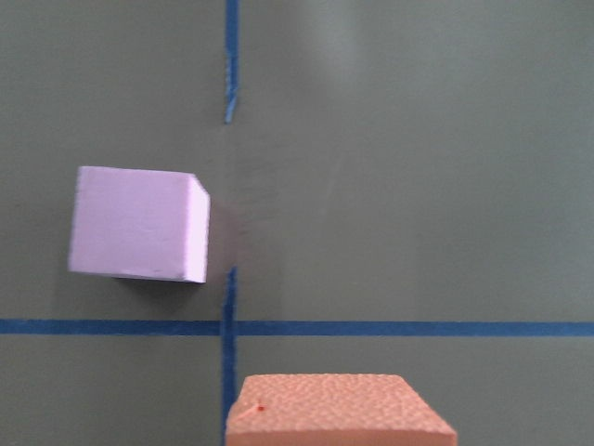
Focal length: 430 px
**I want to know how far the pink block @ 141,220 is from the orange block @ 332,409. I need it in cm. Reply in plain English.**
They're about 17.0 centimeters apart.

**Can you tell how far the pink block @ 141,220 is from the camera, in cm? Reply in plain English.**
I'd estimate 23.7 centimeters.

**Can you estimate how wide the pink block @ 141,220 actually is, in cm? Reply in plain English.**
Looks like 7.8 centimeters.

